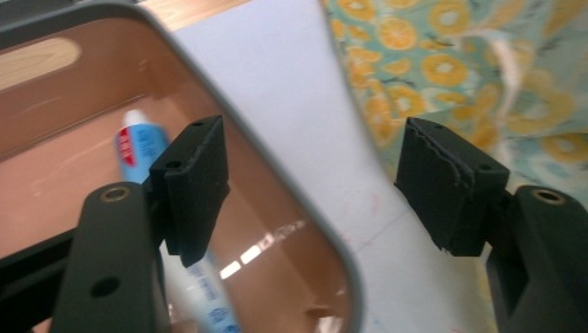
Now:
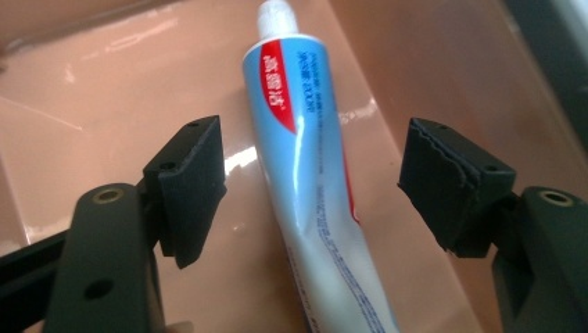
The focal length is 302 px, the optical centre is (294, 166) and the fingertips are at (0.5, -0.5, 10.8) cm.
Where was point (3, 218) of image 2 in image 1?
out of view
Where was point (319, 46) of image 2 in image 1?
[154, 126]
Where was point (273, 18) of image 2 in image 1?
[131, 119]
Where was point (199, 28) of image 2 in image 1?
[96, 135]
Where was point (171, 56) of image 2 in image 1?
[79, 153]
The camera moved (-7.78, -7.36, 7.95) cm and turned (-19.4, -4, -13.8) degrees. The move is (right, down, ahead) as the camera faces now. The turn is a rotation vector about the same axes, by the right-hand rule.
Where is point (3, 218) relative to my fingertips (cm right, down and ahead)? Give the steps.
Match in image 1: out of view, so can't triangulate
Estimated depth ≈ 12.3 cm
Right of the camera = (x - centre x) × depth / focal length = (3 - 294) × 12.3 / 302 = -11.9 cm
Down from the camera = (y - centre y) × depth / focal length = (218 - 166) × 12.3 / 302 = 2.1 cm
Offset = (right, down, depth) - fingertips = (-11.9, 2.1, 12.3) - (0.5, -0.5, 10.8) = (-12.4, 2.6, 1.5) cm
Would the fingertips close on that exact spot? no
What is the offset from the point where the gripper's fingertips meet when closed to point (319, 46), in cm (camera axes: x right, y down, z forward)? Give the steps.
Match in image 1: (154, 126)
Lens distortion: small
Without the rotation = (154, 126) rotated by (19.4, 4, 13.8) degrees = (190, -18)
Shift in x = 190 - 319 = -129 px
Pixels from centre = 190 - 294 = -104 px
Depth = (focal length × move right - pixels from centre × move ahead) / shift = (302 × (-7.78) - (-104) × 7.95) / (-129) = (-2349.56 - (-826.8)) / (-129) = -1522.76 / (-129) = 11.8 cm
Right of the camera = (x - centre x) × depth / focal length = (319 - 294) × 11.8 / 302 = 1.0 cm
Down from the camera = (y - centre y) × depth / focal length = (46 - 166) × 11.8 / 302 = -4.7 cm
Offset = (right, down, depth) - fingertips = (1.0, -4.7, 11.8) - (0.5, -0.5, 10.8) = (0.5, -4.2, 1.0) cm
Would the fingertips close on that exact spot? no
